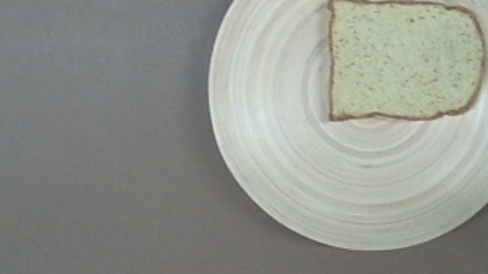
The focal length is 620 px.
| the bread est. width (centimetres) | 14 |
| distance between the plate near (370, 183) and the bread near (405, 58) (centimetres) | 13 |
